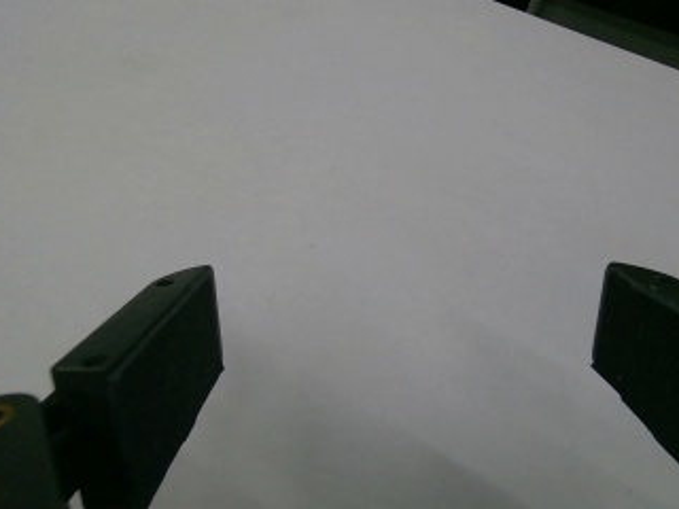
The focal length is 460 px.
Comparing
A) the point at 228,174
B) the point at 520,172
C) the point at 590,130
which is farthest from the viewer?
the point at 590,130

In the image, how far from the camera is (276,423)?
0.12m

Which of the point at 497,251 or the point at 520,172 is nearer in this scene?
the point at 497,251

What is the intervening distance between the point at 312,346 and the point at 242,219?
0.197 ft

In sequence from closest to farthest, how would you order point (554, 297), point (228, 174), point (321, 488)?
point (321, 488), point (554, 297), point (228, 174)

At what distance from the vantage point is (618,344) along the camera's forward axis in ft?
0.28

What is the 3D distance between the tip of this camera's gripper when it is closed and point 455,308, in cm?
5.5

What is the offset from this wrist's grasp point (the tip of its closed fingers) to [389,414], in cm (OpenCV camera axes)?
(-0.2, 3.9, 1.9)

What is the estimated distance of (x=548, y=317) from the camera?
0.16 m

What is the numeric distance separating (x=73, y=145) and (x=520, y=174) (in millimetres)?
198

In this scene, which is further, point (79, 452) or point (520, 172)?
point (520, 172)

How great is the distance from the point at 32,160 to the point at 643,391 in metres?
0.21

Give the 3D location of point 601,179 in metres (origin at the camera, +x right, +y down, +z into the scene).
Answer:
(0.135, -0.039, 0.228)

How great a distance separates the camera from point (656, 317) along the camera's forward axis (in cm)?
7.6

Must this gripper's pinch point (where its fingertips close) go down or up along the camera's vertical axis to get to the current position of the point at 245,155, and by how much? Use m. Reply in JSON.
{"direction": "up", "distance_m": 0.049}

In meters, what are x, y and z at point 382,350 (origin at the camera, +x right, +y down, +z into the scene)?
(0.014, 0.030, 0.144)

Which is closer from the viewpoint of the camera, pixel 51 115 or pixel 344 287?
pixel 344 287

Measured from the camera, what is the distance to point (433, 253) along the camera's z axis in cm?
17.6

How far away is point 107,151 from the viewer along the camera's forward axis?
0.627 ft

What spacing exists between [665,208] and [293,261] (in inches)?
7.38

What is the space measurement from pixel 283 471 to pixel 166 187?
4.56 inches

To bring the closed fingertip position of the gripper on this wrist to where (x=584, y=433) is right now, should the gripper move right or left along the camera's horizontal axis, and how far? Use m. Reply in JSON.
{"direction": "right", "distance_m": 0.057}

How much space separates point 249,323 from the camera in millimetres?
145

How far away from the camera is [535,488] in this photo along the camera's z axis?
0.396 feet

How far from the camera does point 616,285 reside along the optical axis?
8.6cm

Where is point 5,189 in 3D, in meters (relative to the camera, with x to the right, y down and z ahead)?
(-0.118, -0.023, 0.170)
